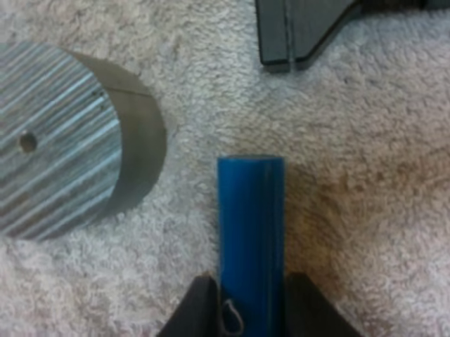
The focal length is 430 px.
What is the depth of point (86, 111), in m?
0.10
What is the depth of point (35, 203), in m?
0.11
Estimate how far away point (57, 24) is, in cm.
13.0
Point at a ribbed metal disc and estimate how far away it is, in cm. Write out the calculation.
Pixel: (61, 147)
Opposite edges: (60, 49), (60, 232)
Span in the image = 232 - 49 = 183 px
Actual span ≈ 4.4 cm
Distance = focal length × actual span / span in the image = 430 × 4.4 / 183 = 10.3 cm
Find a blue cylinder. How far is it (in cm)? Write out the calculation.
Pixel: (250, 180)
Opposite edges: (220, 246), (283, 246)
Span in the image = 283 - 220 = 63 px
Actual span ≈ 1.4 cm
Distance = focal length × actual span / span in the image = 430 × 1.4 / 63 = 9.6 cm
